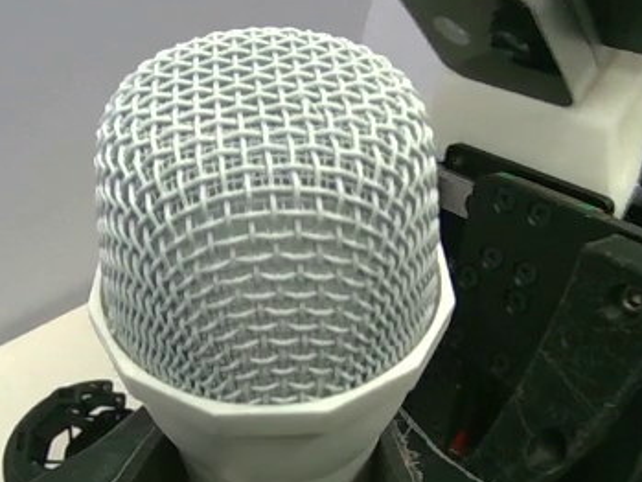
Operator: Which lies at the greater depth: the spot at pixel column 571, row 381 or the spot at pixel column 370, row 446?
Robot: The spot at pixel column 571, row 381, it's more distant.
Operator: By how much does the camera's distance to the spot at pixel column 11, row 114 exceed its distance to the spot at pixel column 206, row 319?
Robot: 517 millimetres more distance.
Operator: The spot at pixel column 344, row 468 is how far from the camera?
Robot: Roughly 108 millimetres.
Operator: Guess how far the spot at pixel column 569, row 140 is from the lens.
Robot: Roughly 178 millimetres.
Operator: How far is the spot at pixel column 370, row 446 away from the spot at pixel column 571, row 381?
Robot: They're about 62 millimetres apart.
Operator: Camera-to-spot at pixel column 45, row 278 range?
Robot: Its depth is about 741 millimetres.
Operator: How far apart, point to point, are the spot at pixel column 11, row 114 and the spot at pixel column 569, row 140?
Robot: Around 533 millimetres, point to point.
